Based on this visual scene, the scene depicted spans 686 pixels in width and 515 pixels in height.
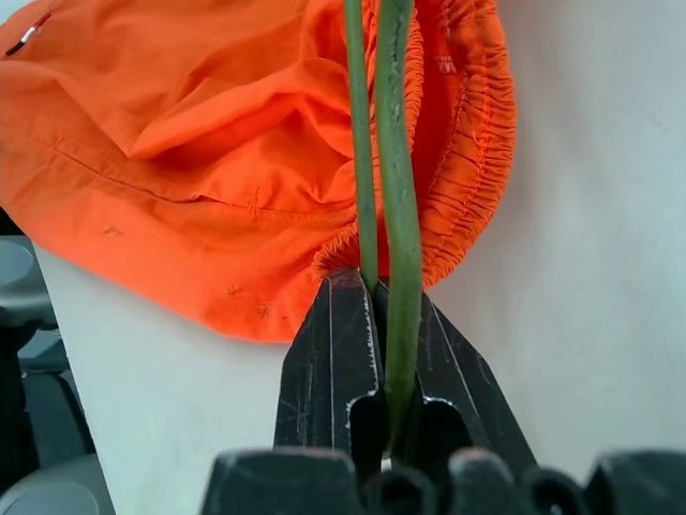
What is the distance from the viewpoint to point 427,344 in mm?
66

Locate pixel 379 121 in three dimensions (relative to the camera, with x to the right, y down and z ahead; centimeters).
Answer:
(0.6, -2.0, 6.3)

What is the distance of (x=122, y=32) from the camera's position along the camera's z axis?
0.717 feet

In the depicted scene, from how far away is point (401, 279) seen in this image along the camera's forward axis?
0.064 metres

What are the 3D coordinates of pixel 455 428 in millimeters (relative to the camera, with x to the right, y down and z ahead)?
(16, 23, 57)

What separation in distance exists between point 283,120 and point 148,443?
0.133 m

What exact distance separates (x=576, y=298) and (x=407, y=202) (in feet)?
0.366

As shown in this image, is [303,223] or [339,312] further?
[303,223]

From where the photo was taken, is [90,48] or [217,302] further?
[90,48]

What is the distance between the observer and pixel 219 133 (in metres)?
0.167

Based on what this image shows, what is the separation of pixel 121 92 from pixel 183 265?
0.314ft

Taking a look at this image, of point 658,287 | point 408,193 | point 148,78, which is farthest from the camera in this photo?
point 148,78

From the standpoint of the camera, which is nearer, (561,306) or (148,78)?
(561,306)

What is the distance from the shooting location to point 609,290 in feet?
0.470

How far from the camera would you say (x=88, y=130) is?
18.3cm

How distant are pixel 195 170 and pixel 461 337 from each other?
0.128 meters

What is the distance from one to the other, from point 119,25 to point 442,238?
21.8 cm

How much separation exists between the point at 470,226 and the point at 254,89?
9.8 cm

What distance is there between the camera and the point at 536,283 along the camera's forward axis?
0.147 metres

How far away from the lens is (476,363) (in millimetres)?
65

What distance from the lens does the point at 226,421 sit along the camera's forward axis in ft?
0.508

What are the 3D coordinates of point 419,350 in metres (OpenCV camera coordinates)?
(0.013, 0.014, 0.065)

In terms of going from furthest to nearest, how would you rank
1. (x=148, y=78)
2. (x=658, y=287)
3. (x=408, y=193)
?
(x=148, y=78), (x=658, y=287), (x=408, y=193)
